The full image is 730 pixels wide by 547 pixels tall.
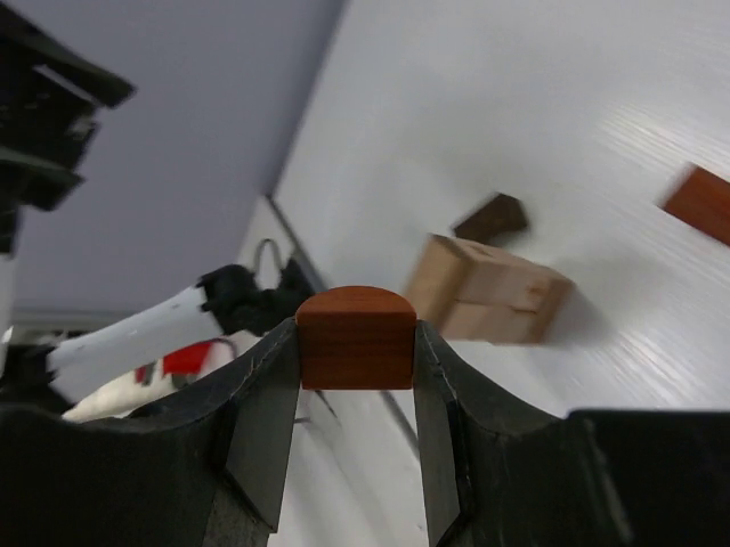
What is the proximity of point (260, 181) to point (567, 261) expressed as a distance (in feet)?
2.081

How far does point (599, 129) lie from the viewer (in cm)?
33.5

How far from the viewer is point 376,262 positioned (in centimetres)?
53.7

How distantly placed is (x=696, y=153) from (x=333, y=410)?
18.41 inches

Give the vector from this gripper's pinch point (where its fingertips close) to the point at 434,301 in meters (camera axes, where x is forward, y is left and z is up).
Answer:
(0.126, -0.042, 0.000)

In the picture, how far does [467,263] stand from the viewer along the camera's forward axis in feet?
0.896

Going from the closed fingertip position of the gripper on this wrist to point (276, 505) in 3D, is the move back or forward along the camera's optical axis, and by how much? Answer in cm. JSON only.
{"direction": "back", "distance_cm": 4.1}

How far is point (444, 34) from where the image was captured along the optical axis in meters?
0.481

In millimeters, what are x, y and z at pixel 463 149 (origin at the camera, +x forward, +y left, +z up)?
(443, -89, 120)

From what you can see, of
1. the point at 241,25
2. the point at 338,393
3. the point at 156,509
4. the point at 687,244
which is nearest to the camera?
the point at 156,509

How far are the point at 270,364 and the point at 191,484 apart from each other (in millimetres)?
42

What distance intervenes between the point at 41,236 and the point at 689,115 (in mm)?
874

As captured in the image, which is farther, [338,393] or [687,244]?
[338,393]

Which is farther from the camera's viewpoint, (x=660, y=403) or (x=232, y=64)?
(x=232, y=64)

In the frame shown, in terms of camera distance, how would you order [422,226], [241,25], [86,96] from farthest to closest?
[241,25]
[422,226]
[86,96]

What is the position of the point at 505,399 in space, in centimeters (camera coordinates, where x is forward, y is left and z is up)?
(8.0, -2.4, -2.3)

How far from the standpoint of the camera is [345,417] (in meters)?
0.554

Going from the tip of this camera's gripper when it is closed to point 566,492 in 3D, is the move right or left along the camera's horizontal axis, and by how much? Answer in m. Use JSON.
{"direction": "right", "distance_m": 0.021}

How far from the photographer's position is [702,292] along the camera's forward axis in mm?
273

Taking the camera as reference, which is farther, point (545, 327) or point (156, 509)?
point (545, 327)

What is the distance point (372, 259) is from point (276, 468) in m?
0.445

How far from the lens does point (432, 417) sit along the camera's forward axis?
90mm

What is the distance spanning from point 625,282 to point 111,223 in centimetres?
78.3

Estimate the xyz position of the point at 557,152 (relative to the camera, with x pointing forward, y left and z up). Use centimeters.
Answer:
(36.1, -14.8, 9.6)

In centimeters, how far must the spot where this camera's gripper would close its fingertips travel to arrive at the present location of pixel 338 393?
44.5

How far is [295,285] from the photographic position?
68.1 cm

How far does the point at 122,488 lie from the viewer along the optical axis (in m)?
0.049
